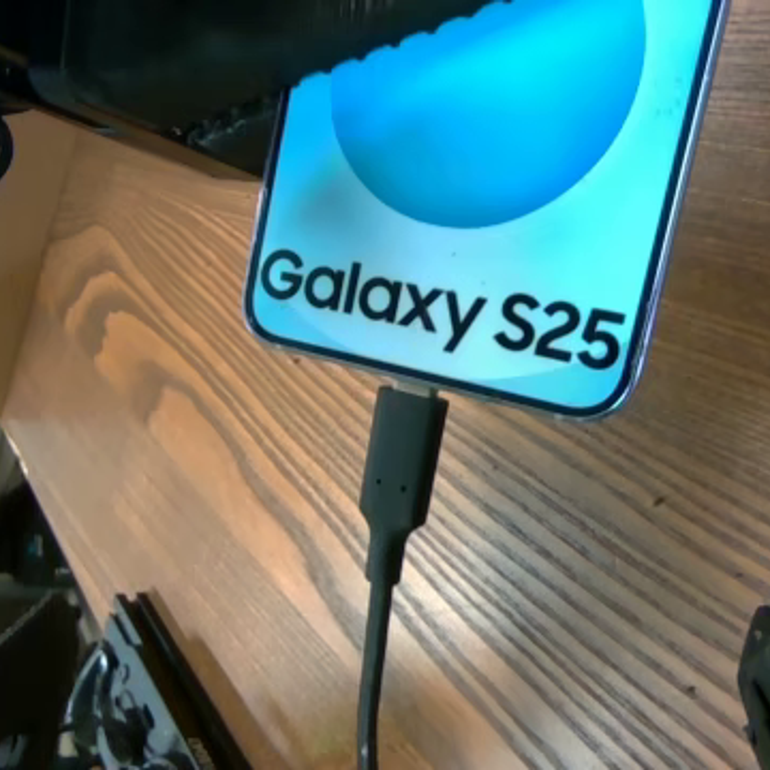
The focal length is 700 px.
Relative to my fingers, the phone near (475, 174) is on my right.
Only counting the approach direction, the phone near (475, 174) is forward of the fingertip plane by 4.1 cm.
